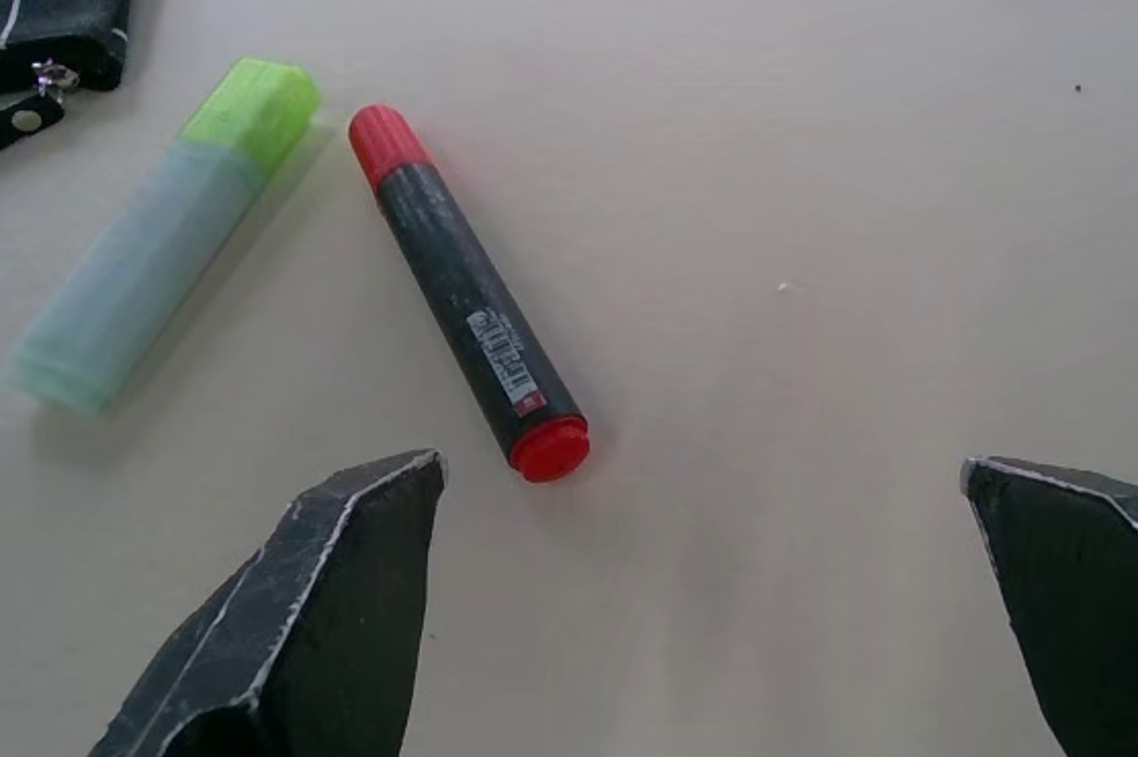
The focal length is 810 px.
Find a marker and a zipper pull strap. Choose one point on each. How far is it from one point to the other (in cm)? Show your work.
Marker: at (535, 418), depth ≈ 16.2 cm
Zipper pull strap: at (37, 111), depth ≈ 23.9 cm
Offset in the image plane ≈ 18.3 cm
Depth offset = 23.9 − 16.2 = 7.7 cm
Straight-line distance = √(offset in the image plane² + depth offset²) = √(18.3² + 7.7²) = 19.9 cm
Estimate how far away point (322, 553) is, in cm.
6.8
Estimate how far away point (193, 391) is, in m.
0.18
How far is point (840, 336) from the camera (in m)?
0.18
